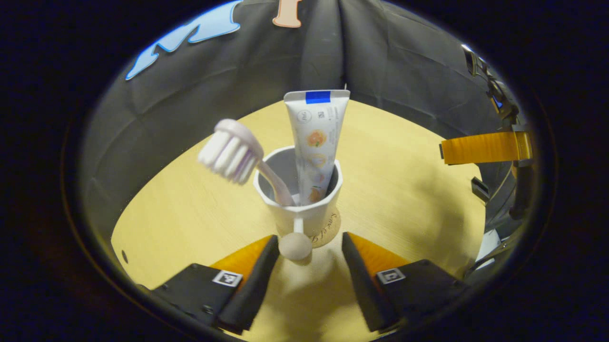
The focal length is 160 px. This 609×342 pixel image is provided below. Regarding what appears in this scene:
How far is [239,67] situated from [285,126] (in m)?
0.283

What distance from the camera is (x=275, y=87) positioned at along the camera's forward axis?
1.563 ft

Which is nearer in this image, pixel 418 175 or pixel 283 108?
pixel 418 175

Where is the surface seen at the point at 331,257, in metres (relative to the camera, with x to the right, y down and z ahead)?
(0.045, 0.158, 0.219)

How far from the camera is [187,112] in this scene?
30.4 centimetres

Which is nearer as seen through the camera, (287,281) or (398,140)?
(287,281)

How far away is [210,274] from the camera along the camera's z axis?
0.047m

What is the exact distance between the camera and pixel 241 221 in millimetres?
254

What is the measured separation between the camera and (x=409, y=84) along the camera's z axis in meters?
0.558

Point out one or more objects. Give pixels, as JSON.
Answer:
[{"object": "coaster", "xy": [329, 230]}]

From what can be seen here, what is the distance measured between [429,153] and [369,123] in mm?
255

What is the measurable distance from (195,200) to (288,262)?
9.62 inches

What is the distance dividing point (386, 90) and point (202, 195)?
1.067 meters

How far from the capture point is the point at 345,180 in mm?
324

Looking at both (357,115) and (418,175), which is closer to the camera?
(418,175)

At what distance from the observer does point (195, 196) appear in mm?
278

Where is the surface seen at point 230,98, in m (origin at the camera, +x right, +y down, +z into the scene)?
(-0.238, -0.277, 0.384)

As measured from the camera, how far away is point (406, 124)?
0.496 m
